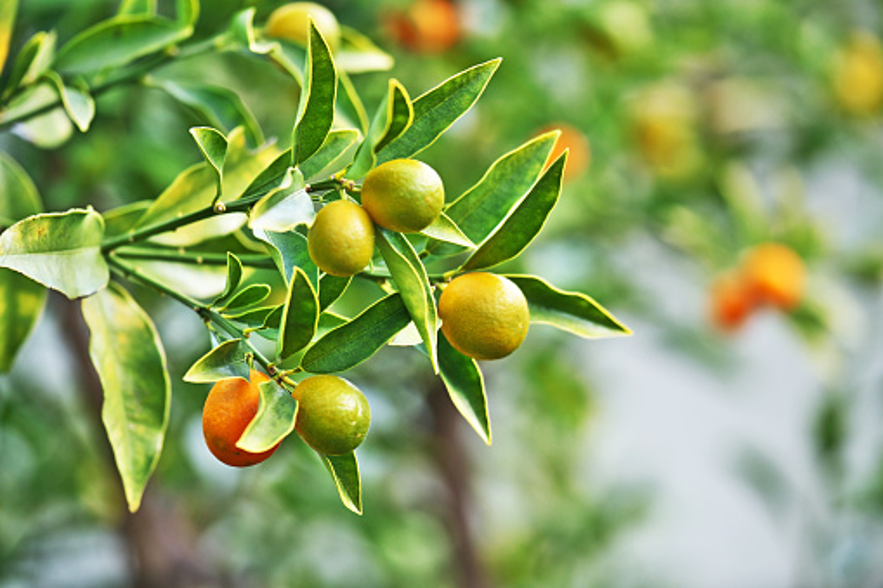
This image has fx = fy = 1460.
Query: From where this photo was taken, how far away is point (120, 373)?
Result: Roughly 555mm from the viewpoint.
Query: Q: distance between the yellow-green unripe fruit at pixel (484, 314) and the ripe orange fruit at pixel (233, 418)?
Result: The distance is about 94mm.
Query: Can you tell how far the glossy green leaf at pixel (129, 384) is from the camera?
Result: About 555mm.
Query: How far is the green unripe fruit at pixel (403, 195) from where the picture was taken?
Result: Somewhere near 460mm.
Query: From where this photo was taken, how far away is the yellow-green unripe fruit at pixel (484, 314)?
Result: About 482mm.
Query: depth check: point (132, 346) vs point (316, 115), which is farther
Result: I think point (132, 346).
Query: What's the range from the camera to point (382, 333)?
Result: Looks like 491mm.
